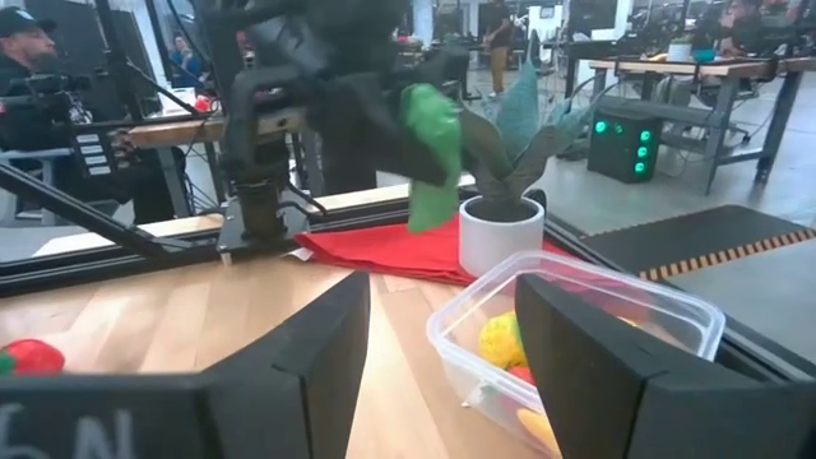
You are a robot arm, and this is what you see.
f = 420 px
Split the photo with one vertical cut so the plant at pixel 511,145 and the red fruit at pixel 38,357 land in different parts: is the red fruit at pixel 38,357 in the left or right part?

Left.

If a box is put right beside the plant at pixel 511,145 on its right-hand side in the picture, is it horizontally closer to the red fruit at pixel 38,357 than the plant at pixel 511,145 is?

No.

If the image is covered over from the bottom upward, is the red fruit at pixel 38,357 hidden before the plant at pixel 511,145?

Yes.

